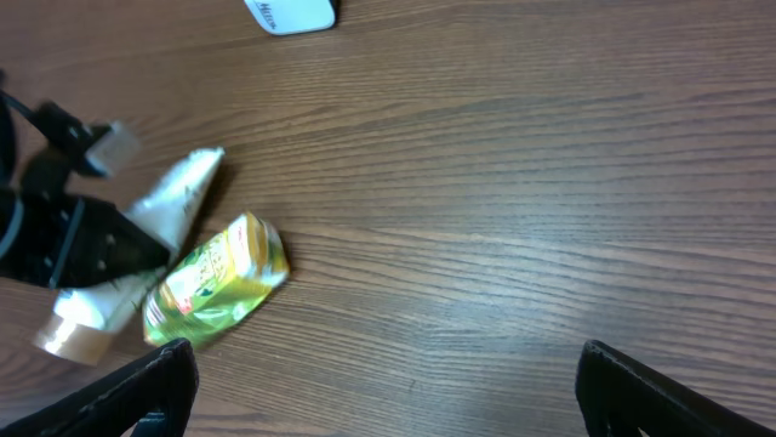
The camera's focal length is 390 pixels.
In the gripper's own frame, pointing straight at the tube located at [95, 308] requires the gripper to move down.
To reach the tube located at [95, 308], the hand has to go left.
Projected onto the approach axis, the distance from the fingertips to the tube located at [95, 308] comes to 0.183m.
